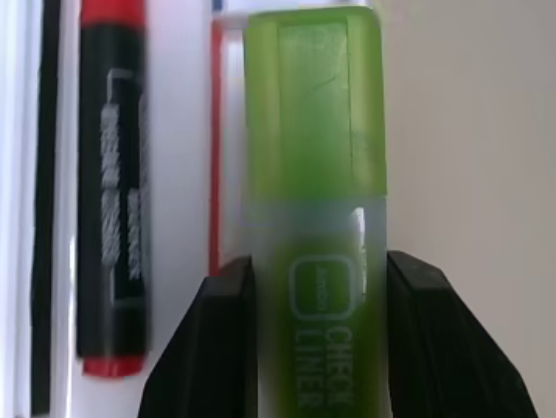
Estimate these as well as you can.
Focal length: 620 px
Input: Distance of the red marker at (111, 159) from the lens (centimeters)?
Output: 15.8
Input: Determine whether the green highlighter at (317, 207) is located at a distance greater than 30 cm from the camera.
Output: No
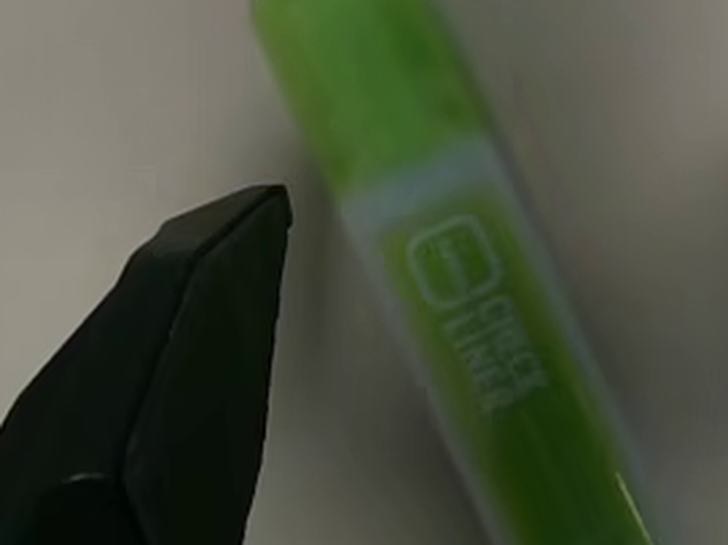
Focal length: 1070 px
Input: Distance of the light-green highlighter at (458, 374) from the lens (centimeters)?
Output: 15.7
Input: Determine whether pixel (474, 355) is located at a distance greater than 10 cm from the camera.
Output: Yes
